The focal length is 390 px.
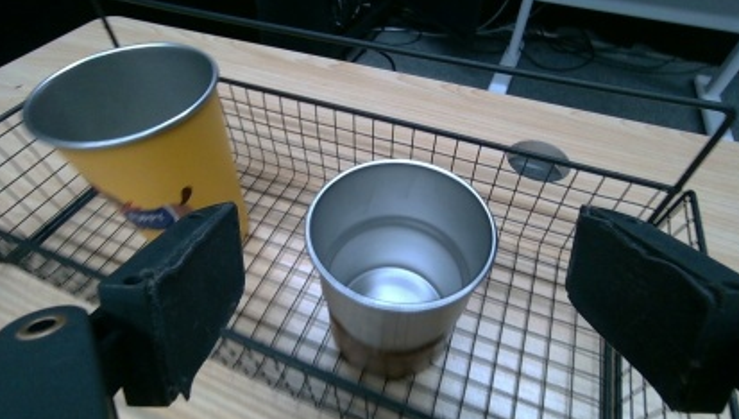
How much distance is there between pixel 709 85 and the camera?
141.0cm

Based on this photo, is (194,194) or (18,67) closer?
(194,194)

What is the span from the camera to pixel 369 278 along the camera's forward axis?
23.9 centimetres

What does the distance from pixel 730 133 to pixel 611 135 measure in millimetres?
1389

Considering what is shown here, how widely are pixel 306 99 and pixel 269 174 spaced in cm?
8.3

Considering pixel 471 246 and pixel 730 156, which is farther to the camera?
pixel 730 156

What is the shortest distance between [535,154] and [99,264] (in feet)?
0.91

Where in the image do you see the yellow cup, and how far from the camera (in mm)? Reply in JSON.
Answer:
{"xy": [154, 147], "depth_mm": 165}

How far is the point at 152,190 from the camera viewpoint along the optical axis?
183mm

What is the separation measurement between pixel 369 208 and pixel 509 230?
11.3cm

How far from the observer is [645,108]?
142.0 cm

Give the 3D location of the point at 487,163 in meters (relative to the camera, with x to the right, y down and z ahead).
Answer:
(0.095, -0.037, 0.311)

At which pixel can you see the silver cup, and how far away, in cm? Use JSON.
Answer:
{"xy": [396, 308], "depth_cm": 13.6}

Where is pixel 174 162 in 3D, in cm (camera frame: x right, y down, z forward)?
(-8.9, -2.2, 17.7)

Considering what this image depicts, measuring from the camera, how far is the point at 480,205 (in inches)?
6.80

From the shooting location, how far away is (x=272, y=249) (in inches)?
10.11

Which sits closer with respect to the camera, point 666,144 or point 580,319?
point 580,319

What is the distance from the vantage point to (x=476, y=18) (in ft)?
4.68

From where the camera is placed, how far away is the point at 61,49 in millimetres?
446
